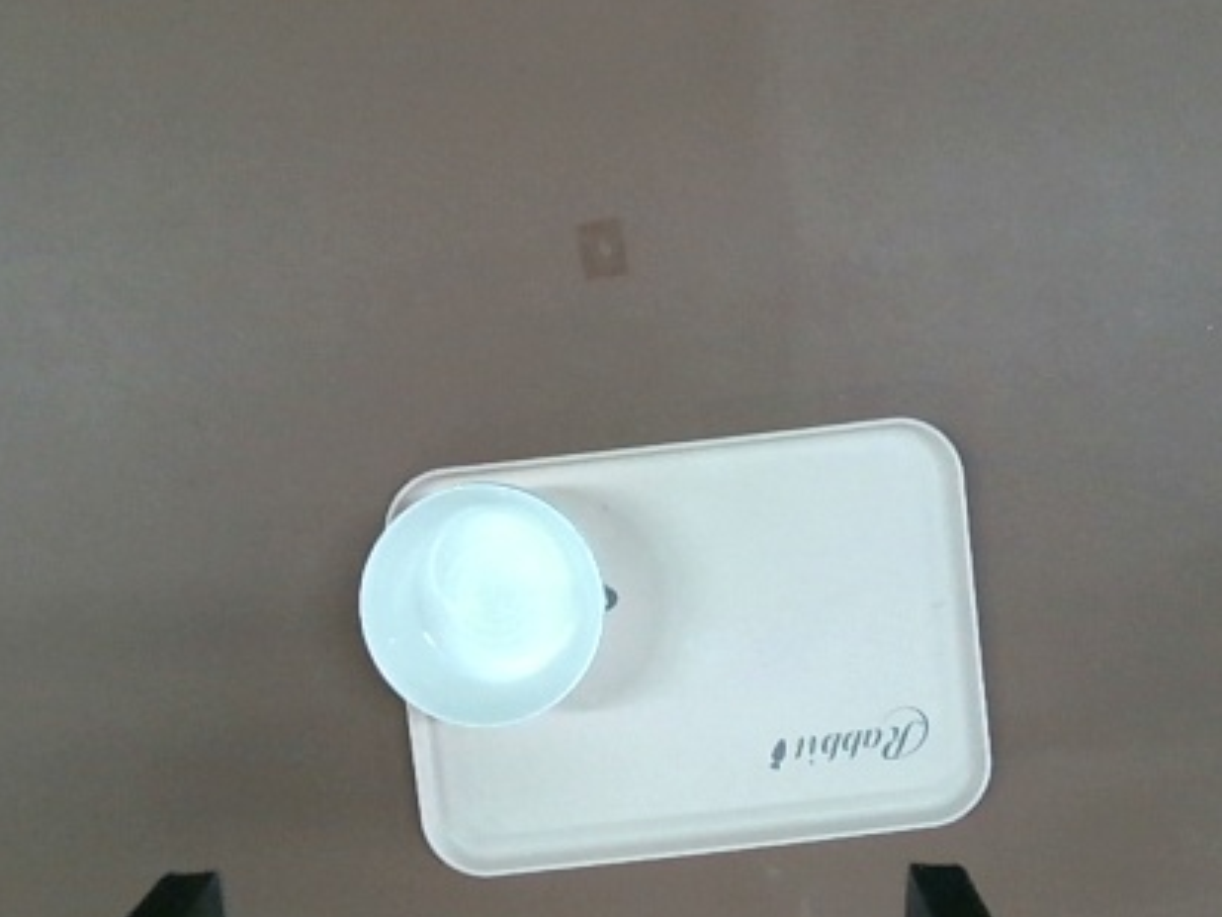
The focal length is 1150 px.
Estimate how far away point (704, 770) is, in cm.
61.7
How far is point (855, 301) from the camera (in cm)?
60.8
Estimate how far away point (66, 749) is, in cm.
61.7
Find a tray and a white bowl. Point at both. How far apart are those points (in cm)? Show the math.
Tray: at (784, 687), depth ≈ 61.6 cm
White bowl: at (479, 592), depth ≈ 59.5 cm
Offset across the image ≈ 16.9 cm
Depth offset = 61.6 - 59.5 = 2.1 cm
Distance = sqrt(offset across the image^2 + depth offset^2) = sqrt(16.9^2 + 2.1^2) = 17.0 cm
